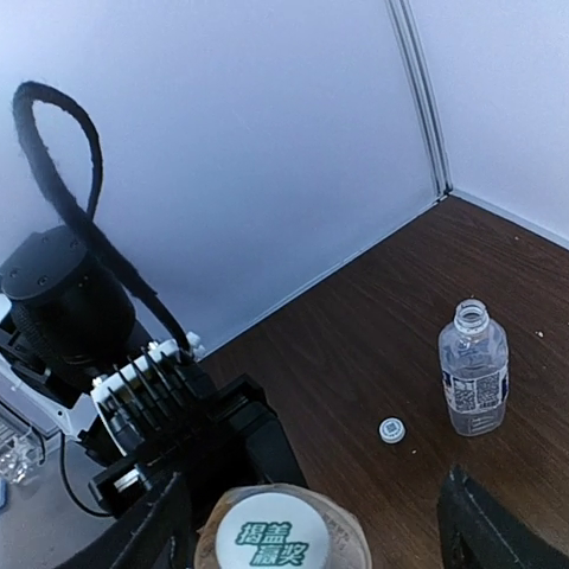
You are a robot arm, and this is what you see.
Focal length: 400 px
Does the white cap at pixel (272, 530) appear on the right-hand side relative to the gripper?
No.

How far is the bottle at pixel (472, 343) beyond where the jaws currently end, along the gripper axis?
Roughly 8.7 in.

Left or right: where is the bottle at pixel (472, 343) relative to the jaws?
Right.

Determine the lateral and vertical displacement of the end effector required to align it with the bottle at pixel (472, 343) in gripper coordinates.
5.6 in to the right / 3.7 in down.

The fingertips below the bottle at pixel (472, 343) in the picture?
Yes.

